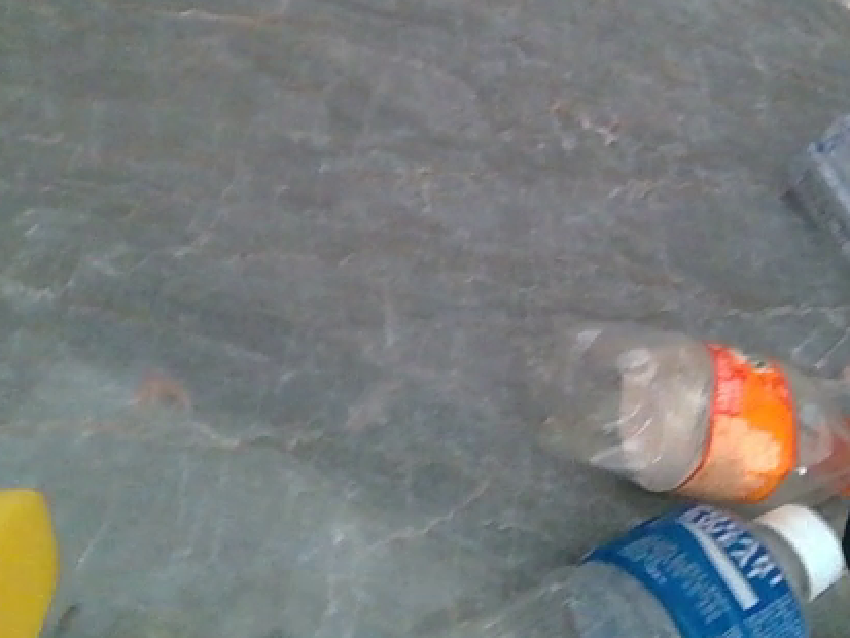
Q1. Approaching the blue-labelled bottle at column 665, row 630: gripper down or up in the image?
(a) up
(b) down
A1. (b) down

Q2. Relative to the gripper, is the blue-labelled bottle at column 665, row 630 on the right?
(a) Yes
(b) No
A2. (a) Yes

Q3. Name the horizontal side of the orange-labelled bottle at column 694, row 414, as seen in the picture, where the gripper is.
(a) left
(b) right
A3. (a) left

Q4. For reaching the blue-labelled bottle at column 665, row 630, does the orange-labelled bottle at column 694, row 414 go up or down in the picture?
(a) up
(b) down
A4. (b) down

